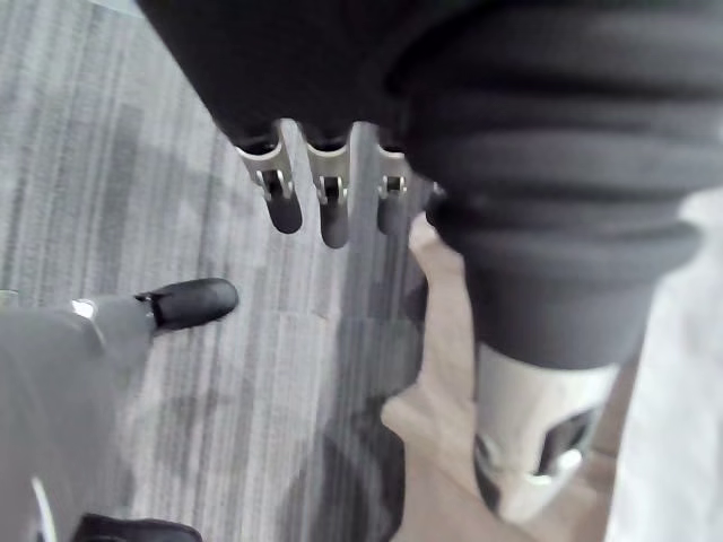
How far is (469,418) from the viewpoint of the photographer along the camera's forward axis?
0.352 metres

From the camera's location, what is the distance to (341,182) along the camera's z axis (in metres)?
0.163

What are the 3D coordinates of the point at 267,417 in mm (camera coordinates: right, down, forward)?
(-179, 235, 591)

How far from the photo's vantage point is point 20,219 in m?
0.464

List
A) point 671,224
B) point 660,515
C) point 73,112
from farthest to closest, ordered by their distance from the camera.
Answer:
point 73,112 → point 660,515 → point 671,224

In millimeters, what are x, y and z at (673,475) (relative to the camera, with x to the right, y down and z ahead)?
(170, 110, 191)

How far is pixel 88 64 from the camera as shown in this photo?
0.499m

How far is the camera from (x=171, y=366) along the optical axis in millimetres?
535

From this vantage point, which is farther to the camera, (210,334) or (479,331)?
(210,334)

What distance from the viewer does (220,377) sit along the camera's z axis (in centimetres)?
56.4

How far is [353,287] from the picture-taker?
0.662 meters

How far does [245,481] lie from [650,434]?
1.900ft

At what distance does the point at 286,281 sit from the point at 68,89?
413mm

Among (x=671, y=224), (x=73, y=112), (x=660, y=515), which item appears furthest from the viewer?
(x=73, y=112)

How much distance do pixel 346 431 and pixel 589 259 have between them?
2.186 ft

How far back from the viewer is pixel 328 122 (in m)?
0.083

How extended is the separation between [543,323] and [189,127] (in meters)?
0.642

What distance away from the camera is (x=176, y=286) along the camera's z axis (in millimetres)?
519

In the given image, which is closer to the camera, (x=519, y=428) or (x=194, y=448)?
(x=519, y=428)

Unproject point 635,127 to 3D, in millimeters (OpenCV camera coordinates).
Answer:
(33, -19, 43)

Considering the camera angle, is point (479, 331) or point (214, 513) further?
point (214, 513)

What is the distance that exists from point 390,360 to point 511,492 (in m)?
0.625

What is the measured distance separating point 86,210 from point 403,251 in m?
0.527
